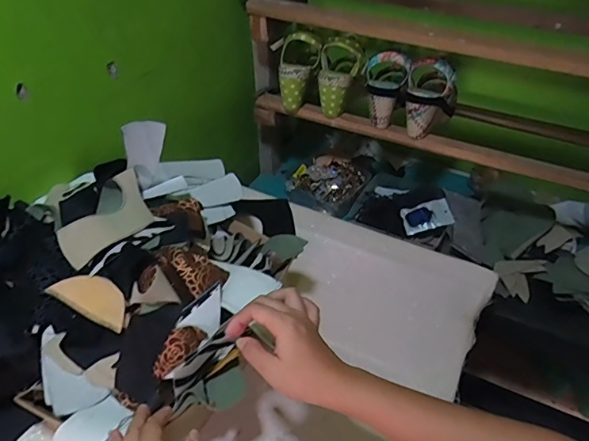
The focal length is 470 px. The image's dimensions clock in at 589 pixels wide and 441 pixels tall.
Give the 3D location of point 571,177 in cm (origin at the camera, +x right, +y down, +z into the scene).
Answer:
(48.2, -7.4, 80.9)

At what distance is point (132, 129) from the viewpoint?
0.602m

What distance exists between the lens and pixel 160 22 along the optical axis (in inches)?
31.60

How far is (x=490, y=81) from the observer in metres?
1.046

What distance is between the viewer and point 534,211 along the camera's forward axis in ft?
3.303

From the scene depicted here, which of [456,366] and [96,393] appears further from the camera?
[456,366]

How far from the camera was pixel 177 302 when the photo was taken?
0.532 meters

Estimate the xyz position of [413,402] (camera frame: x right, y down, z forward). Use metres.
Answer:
(0.102, 0.157, 0.402)

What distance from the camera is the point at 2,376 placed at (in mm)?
566

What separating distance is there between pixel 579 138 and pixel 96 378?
3.057 feet

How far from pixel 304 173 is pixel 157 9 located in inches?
18.57

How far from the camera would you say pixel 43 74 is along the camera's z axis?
24.52 inches

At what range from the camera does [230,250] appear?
0.688 metres

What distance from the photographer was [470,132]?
1026 mm

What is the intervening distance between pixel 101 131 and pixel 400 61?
0.521m

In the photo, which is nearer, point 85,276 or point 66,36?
point 85,276

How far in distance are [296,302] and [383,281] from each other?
31.7 cm

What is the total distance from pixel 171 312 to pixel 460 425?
317mm

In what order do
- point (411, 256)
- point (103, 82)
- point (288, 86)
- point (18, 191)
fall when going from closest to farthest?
1. point (18, 191)
2. point (103, 82)
3. point (411, 256)
4. point (288, 86)

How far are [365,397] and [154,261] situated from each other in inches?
11.05

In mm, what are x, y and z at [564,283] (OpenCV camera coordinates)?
(529, 125, 914)

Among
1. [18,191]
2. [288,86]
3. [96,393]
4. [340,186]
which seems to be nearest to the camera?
[96,393]

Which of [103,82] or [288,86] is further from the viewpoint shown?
[288,86]
